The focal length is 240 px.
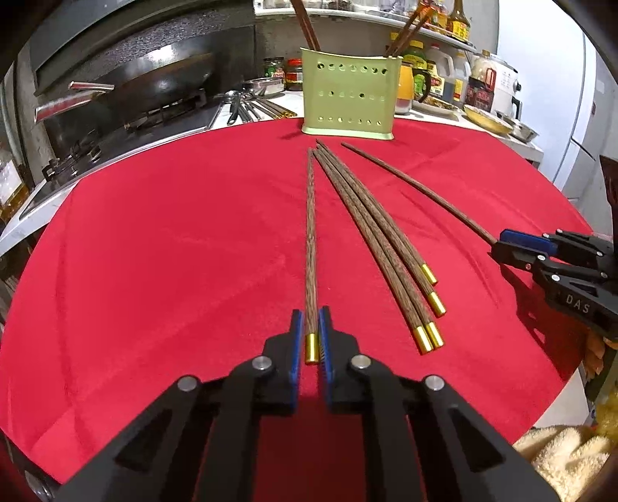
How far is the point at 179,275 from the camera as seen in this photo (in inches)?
6.04

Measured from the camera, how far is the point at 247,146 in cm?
29.1

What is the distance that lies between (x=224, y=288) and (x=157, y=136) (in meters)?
0.430

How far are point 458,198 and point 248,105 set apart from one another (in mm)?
519

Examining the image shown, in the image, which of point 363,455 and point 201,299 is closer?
point 363,455

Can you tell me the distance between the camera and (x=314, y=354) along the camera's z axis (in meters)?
0.116

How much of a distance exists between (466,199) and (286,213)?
19.7 centimetres

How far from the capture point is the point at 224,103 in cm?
54.1

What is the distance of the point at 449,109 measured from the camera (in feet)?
1.597

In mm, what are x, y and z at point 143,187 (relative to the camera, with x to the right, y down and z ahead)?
(-208, -92, 239)

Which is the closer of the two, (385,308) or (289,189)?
(385,308)

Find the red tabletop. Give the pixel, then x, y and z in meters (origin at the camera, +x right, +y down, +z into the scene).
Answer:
(174, 251), at (-0.107, -0.007, 0.168)

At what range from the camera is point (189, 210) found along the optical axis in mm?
202

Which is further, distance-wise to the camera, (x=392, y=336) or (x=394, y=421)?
(x=392, y=336)

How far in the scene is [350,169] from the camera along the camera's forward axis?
24.4 cm

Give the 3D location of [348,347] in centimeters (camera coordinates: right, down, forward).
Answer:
(1.6, 3.4, 8.7)

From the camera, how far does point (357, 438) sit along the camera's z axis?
90mm

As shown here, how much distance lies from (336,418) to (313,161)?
24.6 cm
